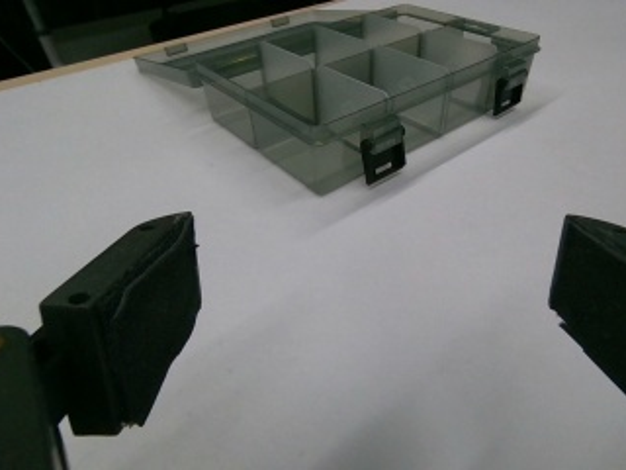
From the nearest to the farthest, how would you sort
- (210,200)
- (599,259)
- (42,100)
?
(599,259)
(210,200)
(42,100)

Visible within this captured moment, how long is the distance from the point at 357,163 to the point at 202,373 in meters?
0.129

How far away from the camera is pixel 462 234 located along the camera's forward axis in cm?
19.3

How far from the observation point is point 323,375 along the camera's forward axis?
14.4 centimetres

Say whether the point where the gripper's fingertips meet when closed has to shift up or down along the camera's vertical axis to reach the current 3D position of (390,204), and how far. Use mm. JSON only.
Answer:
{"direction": "up", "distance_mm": 22}

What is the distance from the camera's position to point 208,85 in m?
0.272

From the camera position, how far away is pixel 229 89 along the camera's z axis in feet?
0.809

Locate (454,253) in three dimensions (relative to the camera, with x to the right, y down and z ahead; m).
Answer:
(0.063, 0.008, 0.184)

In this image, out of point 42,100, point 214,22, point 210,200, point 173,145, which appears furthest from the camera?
point 214,22

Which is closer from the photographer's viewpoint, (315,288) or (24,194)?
(315,288)

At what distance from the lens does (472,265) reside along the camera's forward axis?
7.00 inches

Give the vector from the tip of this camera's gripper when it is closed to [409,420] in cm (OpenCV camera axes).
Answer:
(1.1, 5.1, 1.9)

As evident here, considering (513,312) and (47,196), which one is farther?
(47,196)

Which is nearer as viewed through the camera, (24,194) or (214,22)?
(24,194)

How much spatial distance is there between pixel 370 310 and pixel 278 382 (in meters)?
0.044

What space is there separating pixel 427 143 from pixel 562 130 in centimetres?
9.0

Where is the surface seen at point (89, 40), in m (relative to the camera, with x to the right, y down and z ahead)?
(-0.711, -0.622, 1.396)

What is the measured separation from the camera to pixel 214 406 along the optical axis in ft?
0.455

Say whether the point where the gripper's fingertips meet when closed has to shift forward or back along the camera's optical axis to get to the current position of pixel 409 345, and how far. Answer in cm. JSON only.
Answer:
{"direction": "forward", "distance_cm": 3.9}

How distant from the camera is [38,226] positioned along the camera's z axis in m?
0.219

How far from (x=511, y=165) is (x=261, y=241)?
148 millimetres

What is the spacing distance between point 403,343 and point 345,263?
0.046 metres

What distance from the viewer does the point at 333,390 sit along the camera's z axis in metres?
0.140

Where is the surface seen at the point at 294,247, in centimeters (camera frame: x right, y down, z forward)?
(-0.8, 0.6, 19.3)

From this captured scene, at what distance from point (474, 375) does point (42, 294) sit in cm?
17.3

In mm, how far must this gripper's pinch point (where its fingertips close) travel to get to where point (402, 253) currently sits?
78

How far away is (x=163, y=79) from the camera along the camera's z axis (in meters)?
0.365
